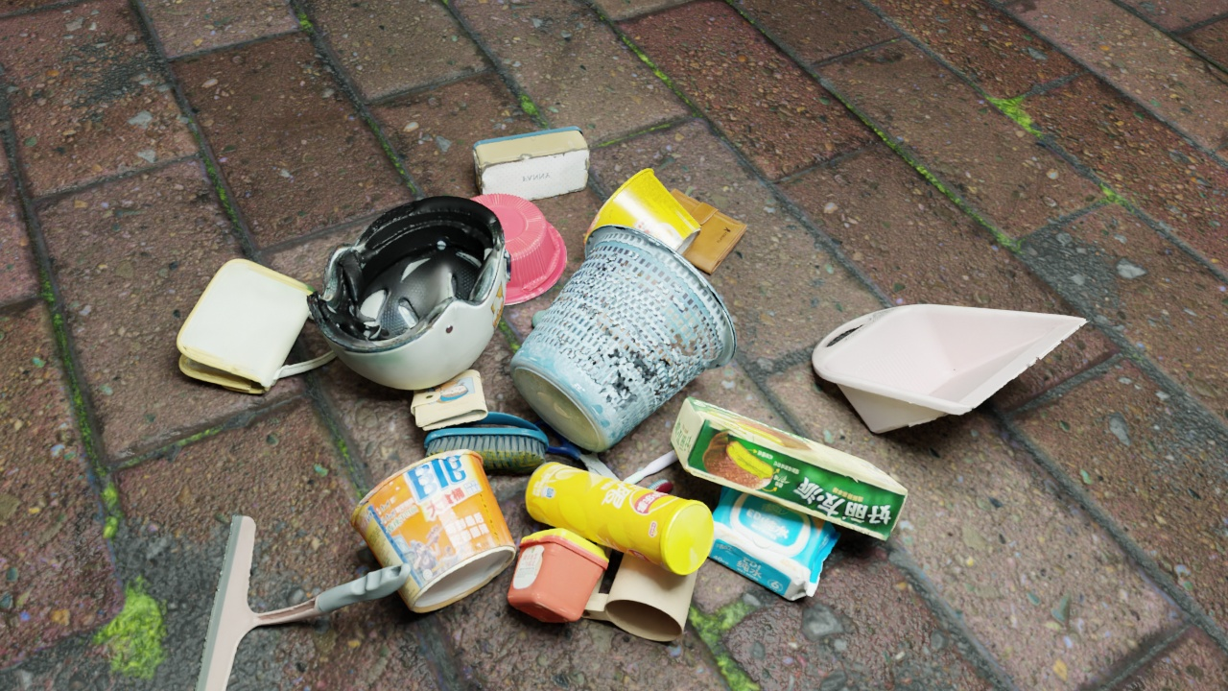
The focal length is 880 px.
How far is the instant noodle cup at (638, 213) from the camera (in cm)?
120.6
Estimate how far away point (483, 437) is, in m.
1.00
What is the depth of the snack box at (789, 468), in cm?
96.5
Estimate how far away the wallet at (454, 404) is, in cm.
105.1
